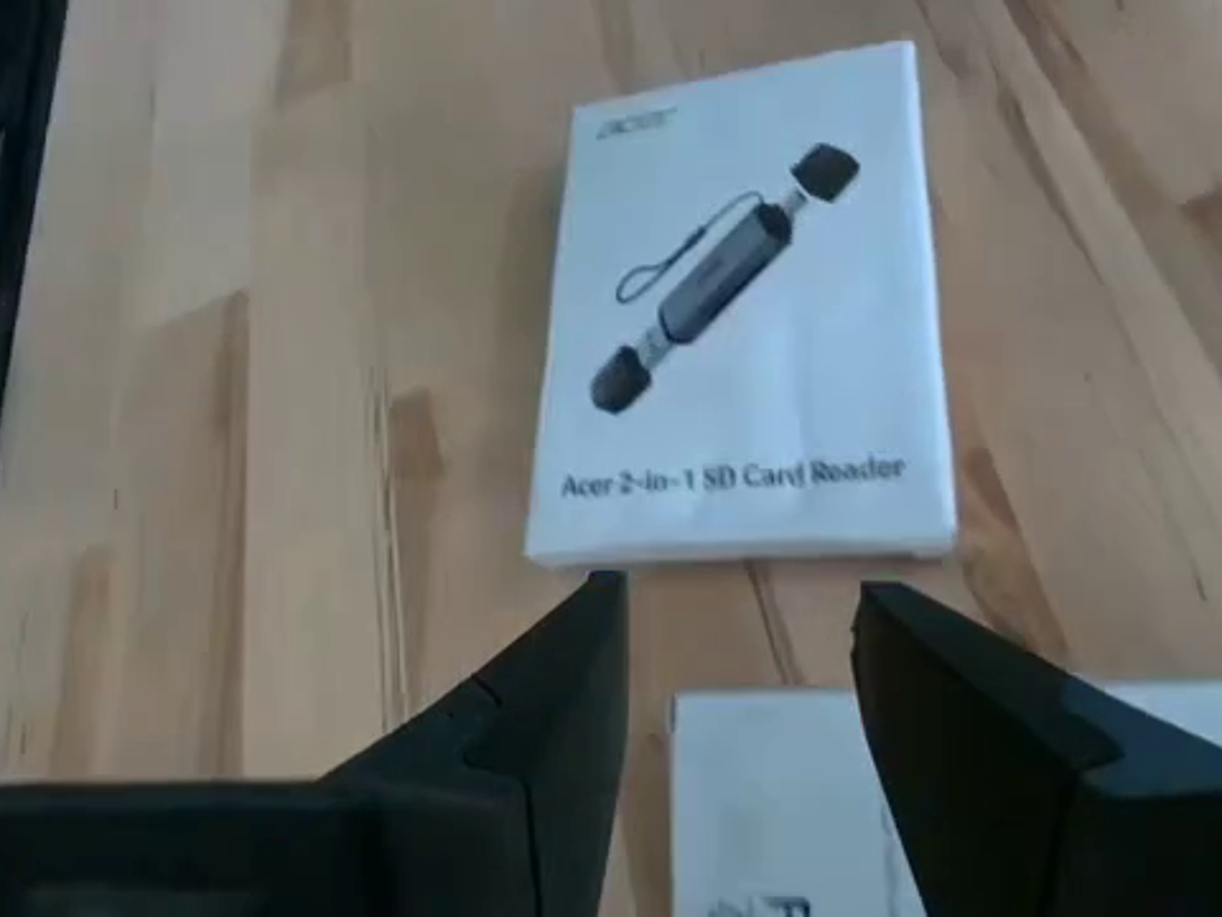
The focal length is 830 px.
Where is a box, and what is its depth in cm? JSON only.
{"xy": [744, 431], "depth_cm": 16.1}
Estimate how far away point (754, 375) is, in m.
0.164
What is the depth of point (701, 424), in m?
0.164
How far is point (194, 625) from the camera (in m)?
0.202
